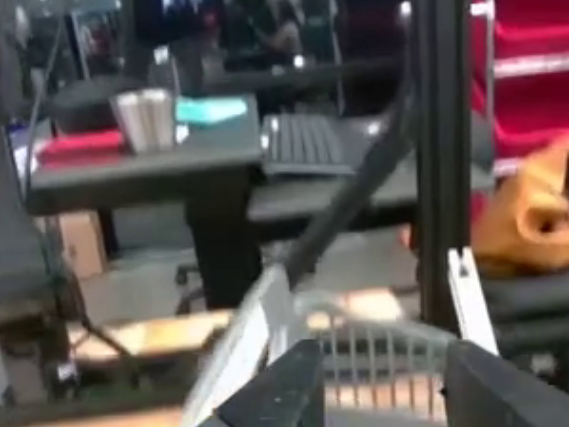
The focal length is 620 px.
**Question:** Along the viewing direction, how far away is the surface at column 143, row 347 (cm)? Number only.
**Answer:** 61

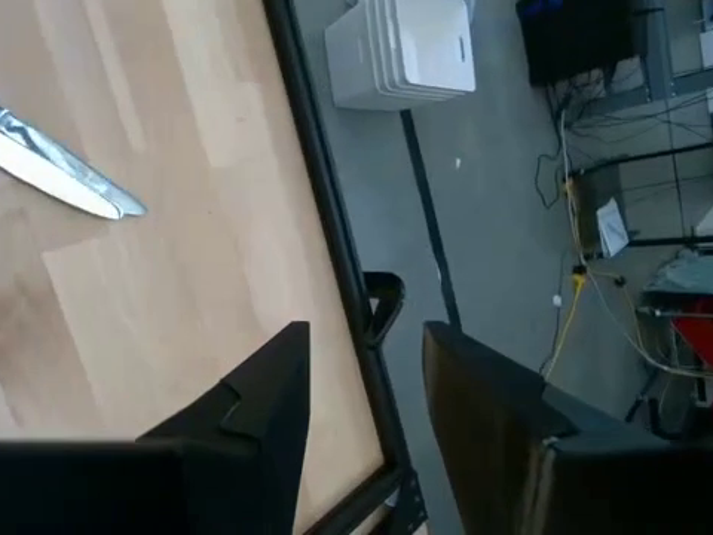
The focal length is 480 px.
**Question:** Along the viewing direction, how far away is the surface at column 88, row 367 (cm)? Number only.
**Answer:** 32

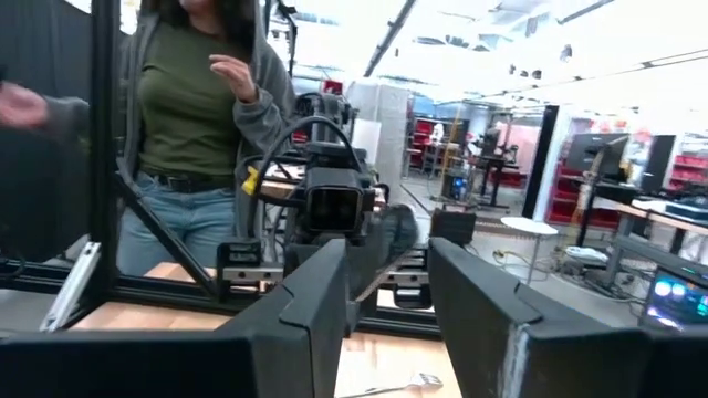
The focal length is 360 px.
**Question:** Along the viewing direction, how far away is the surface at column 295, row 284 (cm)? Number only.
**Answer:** 7

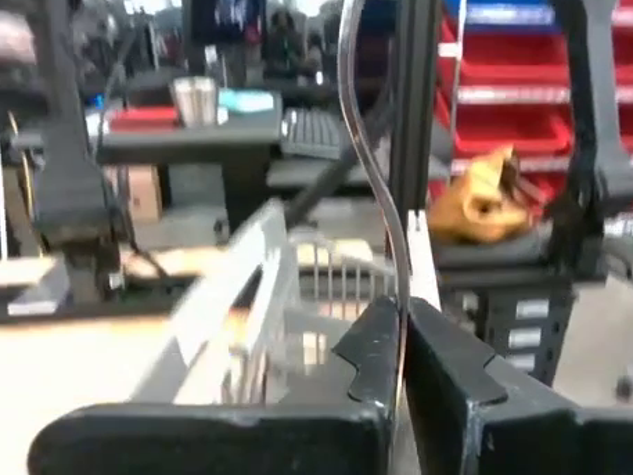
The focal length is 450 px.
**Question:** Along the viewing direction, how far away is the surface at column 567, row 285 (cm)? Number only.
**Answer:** 55

